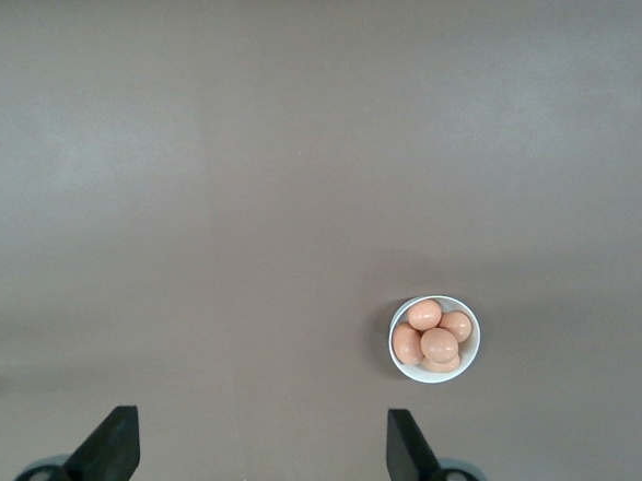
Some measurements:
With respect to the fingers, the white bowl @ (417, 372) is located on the right.
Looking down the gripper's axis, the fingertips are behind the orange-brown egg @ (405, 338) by 37.4cm.
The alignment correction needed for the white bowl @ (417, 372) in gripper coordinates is 17.5cm right and 12.7cm down.
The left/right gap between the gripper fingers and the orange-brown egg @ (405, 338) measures 15.7cm right.
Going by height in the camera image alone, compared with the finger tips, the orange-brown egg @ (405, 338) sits higher.
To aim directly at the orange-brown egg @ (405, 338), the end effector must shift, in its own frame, down.
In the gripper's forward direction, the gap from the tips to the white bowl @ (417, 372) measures 37.7cm.
